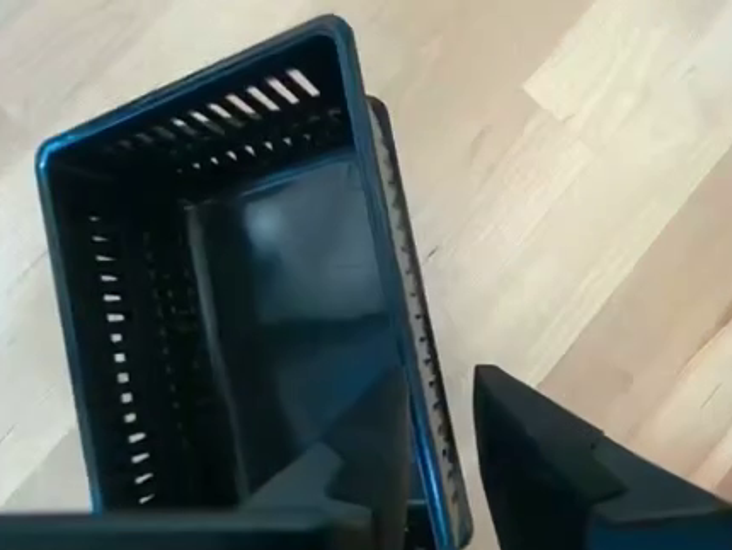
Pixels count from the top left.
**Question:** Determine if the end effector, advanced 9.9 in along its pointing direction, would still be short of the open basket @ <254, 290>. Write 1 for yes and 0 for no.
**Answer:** 0

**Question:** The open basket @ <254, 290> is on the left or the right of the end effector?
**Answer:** Left

